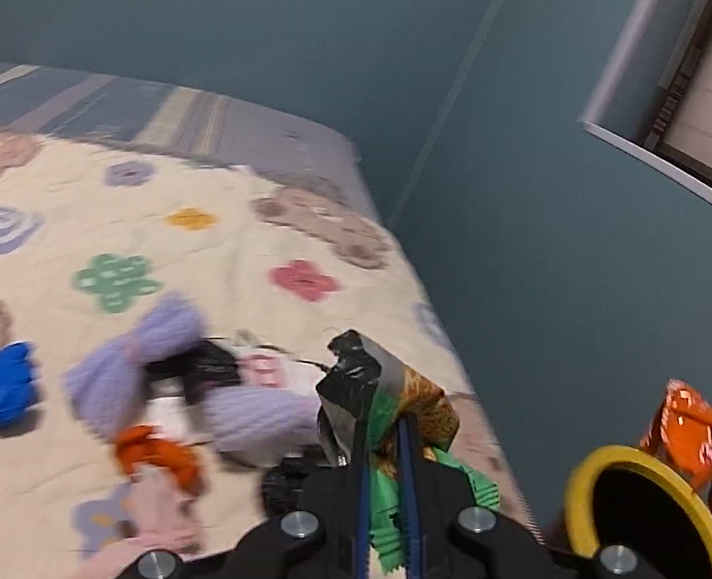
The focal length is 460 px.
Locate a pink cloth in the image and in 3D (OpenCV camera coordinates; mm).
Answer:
[143, 530], at (-136, 147, 235)

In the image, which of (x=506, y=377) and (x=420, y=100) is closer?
(x=506, y=377)

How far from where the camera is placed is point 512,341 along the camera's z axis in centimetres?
102.0

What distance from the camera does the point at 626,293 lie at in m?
0.73

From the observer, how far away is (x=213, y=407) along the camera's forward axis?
308mm

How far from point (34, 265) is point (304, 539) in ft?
1.59

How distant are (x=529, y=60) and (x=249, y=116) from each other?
876 mm

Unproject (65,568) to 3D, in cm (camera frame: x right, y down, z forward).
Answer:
(-18.4, 16.7, 20.3)

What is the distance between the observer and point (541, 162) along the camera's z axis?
41.88 inches

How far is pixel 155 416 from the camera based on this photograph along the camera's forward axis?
325 millimetres

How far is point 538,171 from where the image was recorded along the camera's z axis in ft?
3.50

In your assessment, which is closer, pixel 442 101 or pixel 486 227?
pixel 486 227

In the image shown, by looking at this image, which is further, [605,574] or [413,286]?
[413,286]

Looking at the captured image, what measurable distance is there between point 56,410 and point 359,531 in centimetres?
32.9

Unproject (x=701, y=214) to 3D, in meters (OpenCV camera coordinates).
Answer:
(0.574, -0.137, 0.600)

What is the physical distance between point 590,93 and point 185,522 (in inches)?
44.57

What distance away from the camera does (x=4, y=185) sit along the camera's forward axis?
490 mm

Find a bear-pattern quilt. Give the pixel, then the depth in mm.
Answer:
[9, 485], 229 mm

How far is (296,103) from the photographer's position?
1591 millimetres
